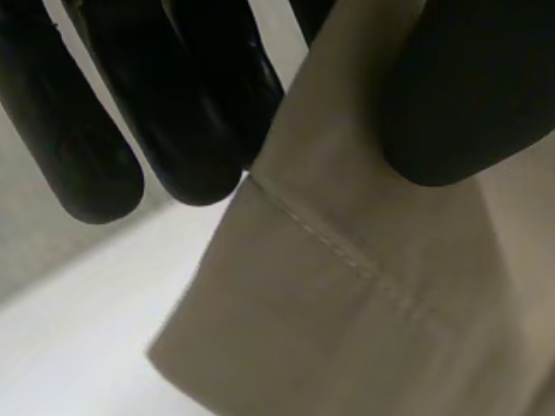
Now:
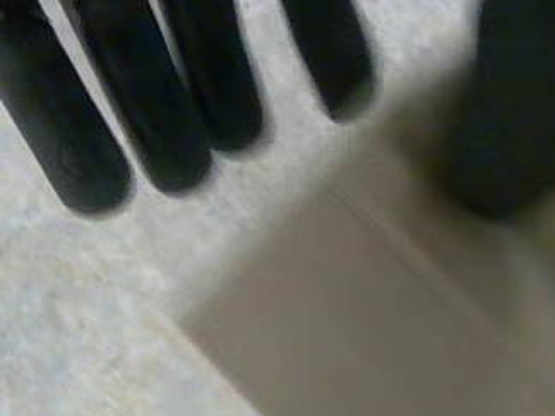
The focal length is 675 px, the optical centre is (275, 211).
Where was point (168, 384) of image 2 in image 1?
out of view
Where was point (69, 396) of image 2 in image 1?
out of view
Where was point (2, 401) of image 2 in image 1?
out of view
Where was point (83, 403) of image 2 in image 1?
out of view
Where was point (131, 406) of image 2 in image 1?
out of view
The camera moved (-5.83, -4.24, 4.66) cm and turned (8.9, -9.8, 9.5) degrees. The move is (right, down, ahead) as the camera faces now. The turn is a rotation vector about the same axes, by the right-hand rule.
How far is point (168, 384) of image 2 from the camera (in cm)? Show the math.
Match in image 1: out of view, so can't triangulate
Depth by eye ≈ 52.9 cm
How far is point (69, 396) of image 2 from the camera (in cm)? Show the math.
Match in image 1: out of view, so can't triangulate
Depth by eye ≈ 50.5 cm
